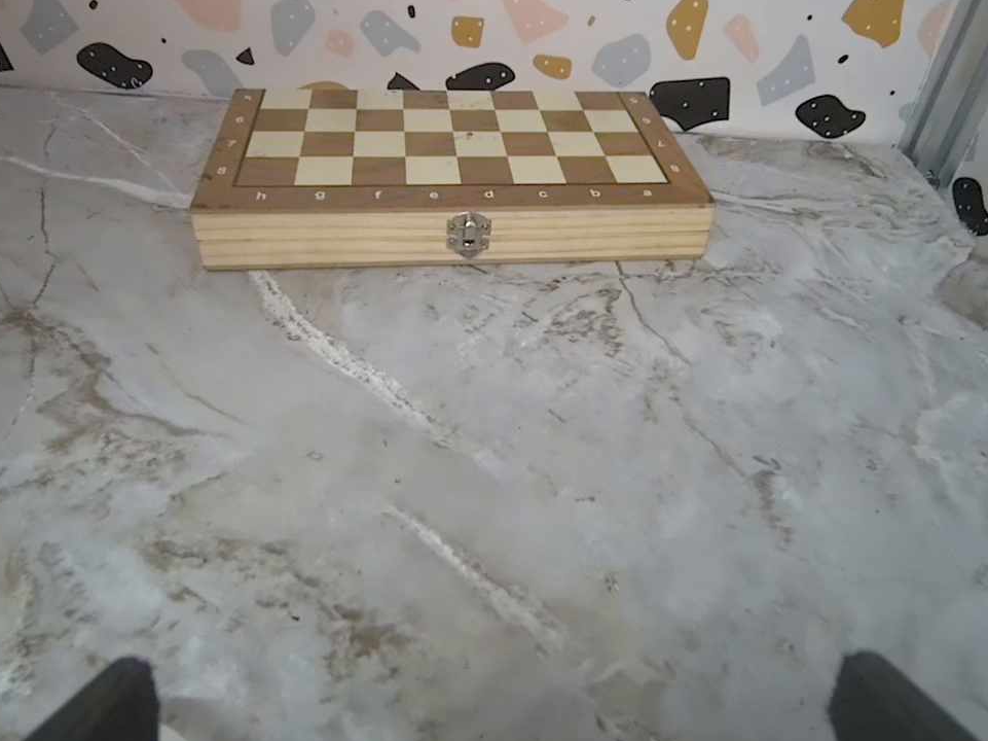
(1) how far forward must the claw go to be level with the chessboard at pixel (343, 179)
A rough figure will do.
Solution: approx. 25 centimetres
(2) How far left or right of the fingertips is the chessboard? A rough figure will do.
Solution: left 7 centimetres
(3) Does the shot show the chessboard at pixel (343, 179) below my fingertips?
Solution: no
